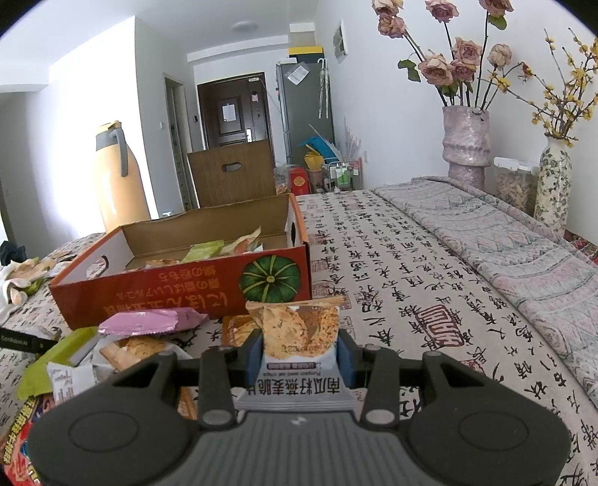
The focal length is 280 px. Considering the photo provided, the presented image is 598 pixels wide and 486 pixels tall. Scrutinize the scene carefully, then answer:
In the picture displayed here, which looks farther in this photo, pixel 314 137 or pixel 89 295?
pixel 314 137

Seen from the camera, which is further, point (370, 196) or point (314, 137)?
point (314, 137)

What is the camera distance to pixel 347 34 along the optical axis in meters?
1.532

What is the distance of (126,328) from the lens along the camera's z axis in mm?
189

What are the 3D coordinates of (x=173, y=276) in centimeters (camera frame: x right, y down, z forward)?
(-12.1, 0.6, 24.8)

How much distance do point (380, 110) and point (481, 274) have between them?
145.5 centimetres

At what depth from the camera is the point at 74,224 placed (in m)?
2.562

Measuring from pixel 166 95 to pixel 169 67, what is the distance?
0.536 metres

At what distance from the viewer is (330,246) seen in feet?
1.376

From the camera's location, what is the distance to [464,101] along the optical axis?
48.5cm

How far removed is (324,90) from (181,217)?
9.630 feet

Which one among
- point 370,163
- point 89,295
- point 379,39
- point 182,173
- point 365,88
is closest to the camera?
point 89,295

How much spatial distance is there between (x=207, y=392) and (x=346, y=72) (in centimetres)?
248.4

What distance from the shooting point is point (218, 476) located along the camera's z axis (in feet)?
0.124

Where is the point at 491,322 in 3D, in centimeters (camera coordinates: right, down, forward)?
(18.4, 5.0, 21.8)

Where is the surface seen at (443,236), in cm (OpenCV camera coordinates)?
(21.9, -5.1, 38.2)

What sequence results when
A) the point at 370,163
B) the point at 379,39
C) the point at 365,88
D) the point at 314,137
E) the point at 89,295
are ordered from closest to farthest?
the point at 89,295 < the point at 379,39 < the point at 365,88 < the point at 370,163 < the point at 314,137

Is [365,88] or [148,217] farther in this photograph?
[365,88]

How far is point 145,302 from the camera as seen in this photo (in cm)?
25.9

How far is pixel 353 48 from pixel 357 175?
103.1cm

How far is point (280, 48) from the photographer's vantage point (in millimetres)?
3571

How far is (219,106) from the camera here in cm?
411.6

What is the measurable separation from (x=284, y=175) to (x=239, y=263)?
1.924m
